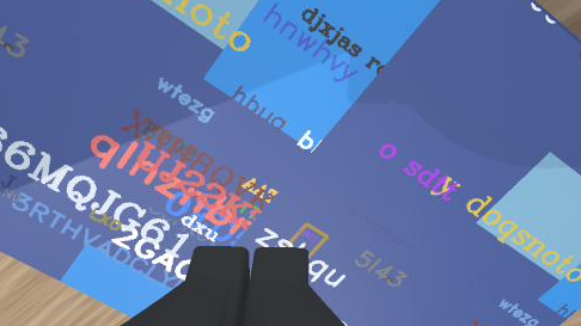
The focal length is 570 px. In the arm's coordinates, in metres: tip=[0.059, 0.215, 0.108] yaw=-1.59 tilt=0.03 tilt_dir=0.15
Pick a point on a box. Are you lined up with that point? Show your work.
Box: pixel (288, 100)
Where the gripper would land: (272, 148)
Gap right in the picture ≈ 0.004 m
Gap up in the picture ≈ 0.014 m
Picture right, in the arm's axes = (cos(yaw), sin(yaw)) = (cos(-1.59), sin(-1.59)) = (-0.019, -1.000)
Picture up, in the arm's axes = (-sin(yaw), cos(yaw)) = (1.000, -0.019)
Move = gap right * picture right + gap up * picture up = 0.004 * (-0.019, -1.000) + 0.014 * (1.000, -0.019) = (0.014, -0.004) m
Target = tip + move = (0.059, 0.215) + (0.014, -0.004) = (0.073, 0.211) m
Length of the move = sqrt(0.014^2 + (-0.004)^2) = 0.015 m
Lined up (within 0.02 m)? 0.015 < 0.02, so yes
